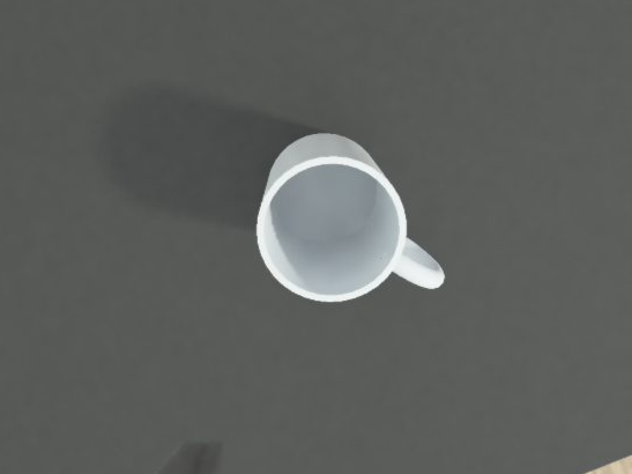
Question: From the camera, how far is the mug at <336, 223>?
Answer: 38.8 cm

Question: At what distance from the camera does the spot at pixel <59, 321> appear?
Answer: 40.4 cm

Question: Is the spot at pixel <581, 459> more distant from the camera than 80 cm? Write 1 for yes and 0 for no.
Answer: 0

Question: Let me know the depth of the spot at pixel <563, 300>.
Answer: 40.8 cm

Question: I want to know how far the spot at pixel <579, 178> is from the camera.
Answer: 38.8 cm

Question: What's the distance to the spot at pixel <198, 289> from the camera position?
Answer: 40.1 cm

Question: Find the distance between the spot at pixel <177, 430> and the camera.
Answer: 42.6 cm

